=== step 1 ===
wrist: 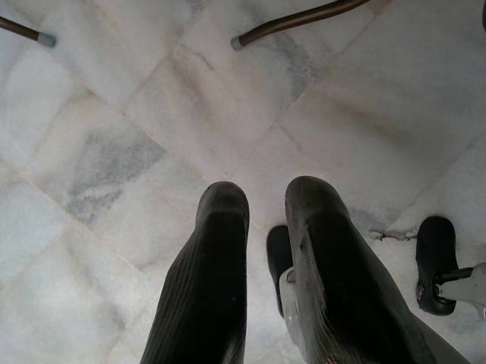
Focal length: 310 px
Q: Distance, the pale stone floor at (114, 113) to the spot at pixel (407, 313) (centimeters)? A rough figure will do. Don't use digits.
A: seventy-one centimetres
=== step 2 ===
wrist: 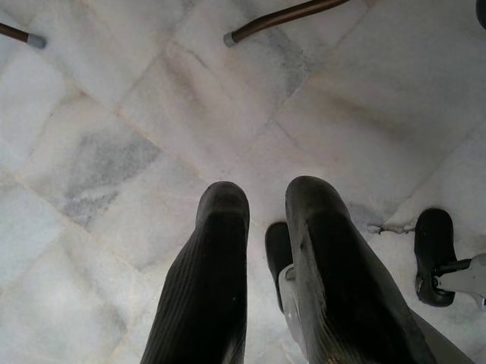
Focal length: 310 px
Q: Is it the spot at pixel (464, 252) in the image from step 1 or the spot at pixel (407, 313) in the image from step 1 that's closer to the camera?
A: the spot at pixel (407, 313) in the image from step 1
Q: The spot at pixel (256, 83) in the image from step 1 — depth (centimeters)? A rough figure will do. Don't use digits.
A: sixty-six centimetres
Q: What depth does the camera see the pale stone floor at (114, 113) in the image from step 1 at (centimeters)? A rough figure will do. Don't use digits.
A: sixty-eight centimetres
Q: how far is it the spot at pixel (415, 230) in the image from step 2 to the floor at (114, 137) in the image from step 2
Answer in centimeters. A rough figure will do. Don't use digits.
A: sixty-seven centimetres
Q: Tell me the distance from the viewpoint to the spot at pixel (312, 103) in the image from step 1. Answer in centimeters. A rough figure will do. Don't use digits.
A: sixty-five centimetres
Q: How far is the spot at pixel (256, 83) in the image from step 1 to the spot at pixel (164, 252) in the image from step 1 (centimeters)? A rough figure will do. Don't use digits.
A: forty-one centimetres
